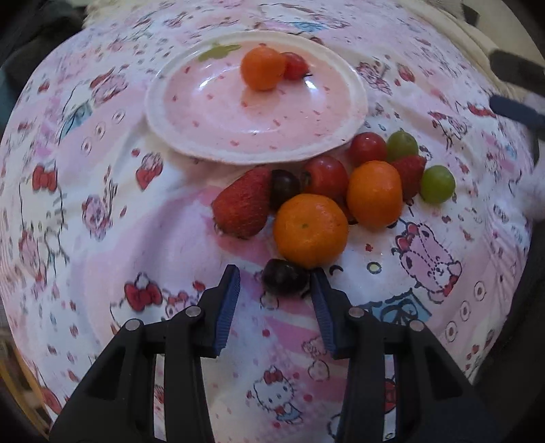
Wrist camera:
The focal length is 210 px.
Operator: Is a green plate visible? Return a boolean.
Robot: False
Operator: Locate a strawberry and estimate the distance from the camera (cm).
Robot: x=243, y=204, 11.1 centimetres
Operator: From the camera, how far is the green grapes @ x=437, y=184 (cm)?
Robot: 12.4 centimetres, roughly.
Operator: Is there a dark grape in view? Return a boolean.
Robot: True
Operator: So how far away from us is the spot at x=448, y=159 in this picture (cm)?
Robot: Depth: 15.1 centimetres.
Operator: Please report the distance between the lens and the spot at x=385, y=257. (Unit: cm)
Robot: Around 12.1 centimetres.
